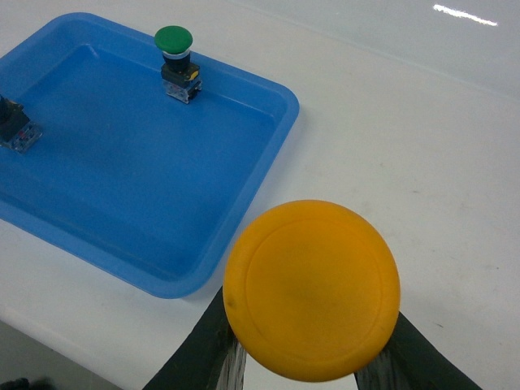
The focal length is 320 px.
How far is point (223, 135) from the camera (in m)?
0.37
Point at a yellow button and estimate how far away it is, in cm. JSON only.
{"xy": [311, 279], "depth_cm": 6.9}
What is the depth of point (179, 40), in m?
0.33
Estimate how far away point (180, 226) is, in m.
0.31
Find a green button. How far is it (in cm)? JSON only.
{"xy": [174, 40], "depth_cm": 32.6}
